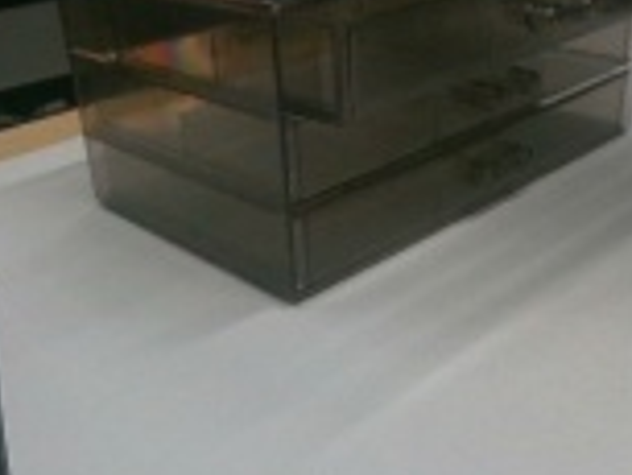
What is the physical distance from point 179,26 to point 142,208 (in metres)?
0.09

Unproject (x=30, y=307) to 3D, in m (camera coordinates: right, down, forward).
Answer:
(-0.104, 0.026, 0.332)

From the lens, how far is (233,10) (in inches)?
11.62

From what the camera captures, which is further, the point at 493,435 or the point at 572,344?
the point at 572,344

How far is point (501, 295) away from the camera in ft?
1.06

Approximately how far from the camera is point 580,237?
361 mm

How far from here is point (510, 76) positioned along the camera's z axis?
0.37 m

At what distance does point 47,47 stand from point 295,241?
1.91m

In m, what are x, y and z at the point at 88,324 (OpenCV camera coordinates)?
(-0.080, 0.031, 0.321)

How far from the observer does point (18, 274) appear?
354 millimetres

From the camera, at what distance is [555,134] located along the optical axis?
41.3cm

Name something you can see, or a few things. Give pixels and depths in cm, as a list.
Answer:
- box [373,76]: 31.8 cm

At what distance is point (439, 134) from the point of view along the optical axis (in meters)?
0.35

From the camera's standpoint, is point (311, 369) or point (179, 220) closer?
point (311, 369)

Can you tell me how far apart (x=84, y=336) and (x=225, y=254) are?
0.06 m

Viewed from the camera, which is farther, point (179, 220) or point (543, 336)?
point (179, 220)

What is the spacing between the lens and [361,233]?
33.8 centimetres

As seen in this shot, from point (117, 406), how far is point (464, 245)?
0.15m
